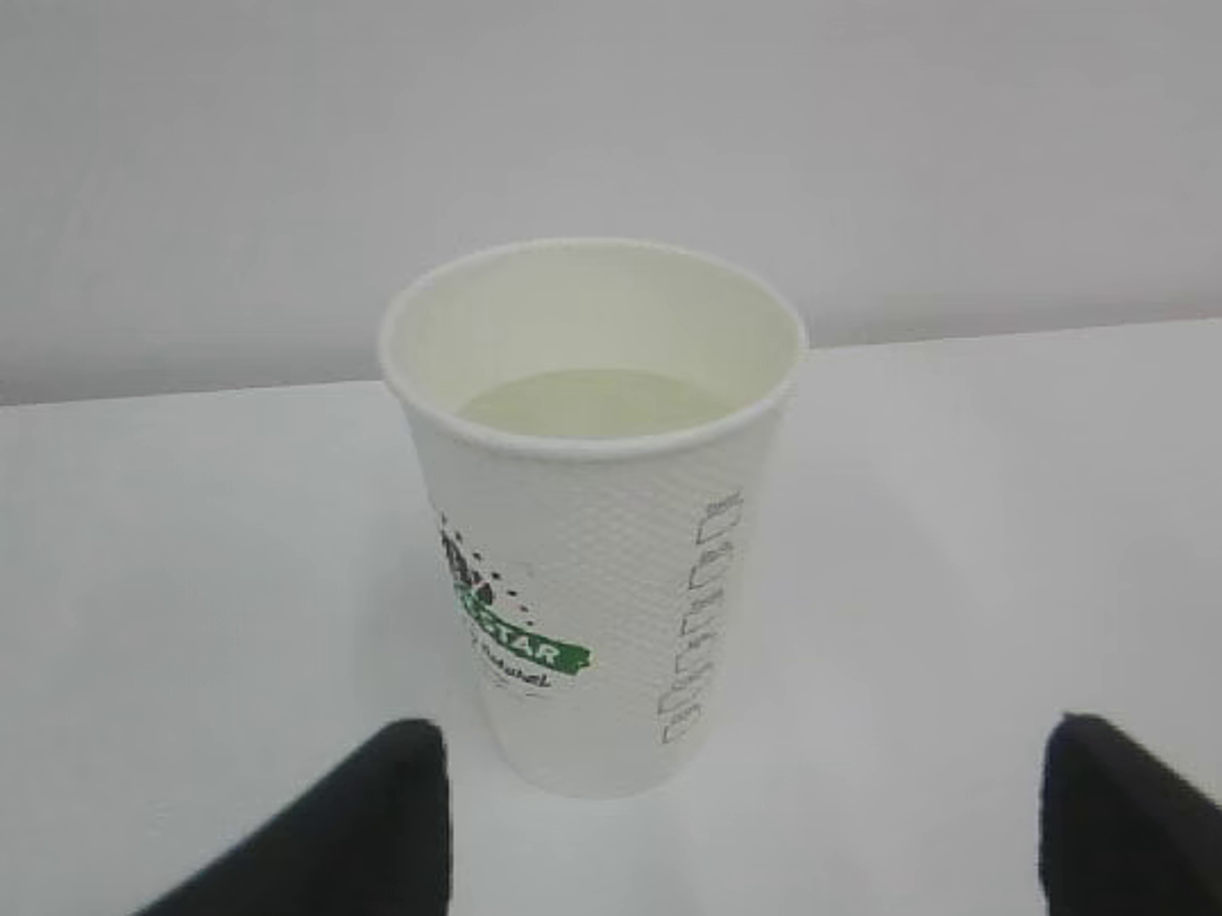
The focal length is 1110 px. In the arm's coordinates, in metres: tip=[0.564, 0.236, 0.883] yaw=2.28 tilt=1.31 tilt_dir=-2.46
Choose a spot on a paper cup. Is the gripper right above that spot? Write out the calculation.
Paper cup: at (595, 511)
Where the gripper would land: below the image
Gap right in the image: about -0.024 m
Gap up in the image: about 0.087 m
Image right, in the arm's axes = (cos(yaw), sin(yaw)) = (cos(2.28), sin(2.28)) = (-0.651, 0.759)
Image up, in the arm's axes = (-sin(yaw), cos(yaw)) = (-0.759, -0.651)
Move = gap right * image right + gap up * image up = -0.024 * (-0.651, 0.759) + 0.087 * (-0.759, -0.651) = (-0.050, -0.075) m
New position = tip + move = (0.564, 0.236) + (-0.050, -0.075) = (0.514, 0.161) m
Length of the move = sqrt((-0.050)^2 + (-0.075)^2) = 0.090 m
Lined up (within 0.02 m)? 0.090 >= 0.02, so no
